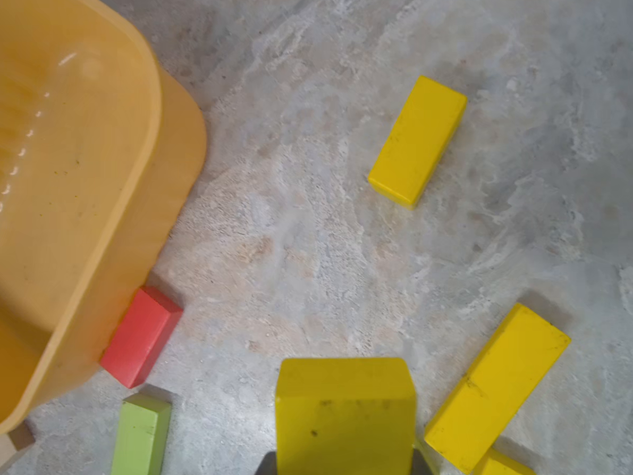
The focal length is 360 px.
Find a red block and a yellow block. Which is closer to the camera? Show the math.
Red block: pixel (144, 329), depth: about 23.9 cm
Yellow block: pixel (435, 105), depth: about 19.1 cm
Compare the depths: 19.1 < 23.9
Closer to the camera: yellow block
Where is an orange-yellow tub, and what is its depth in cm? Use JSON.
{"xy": [6, 245], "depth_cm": 27.8}
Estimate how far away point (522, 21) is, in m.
0.212
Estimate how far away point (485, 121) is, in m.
0.214
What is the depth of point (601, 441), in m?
0.202
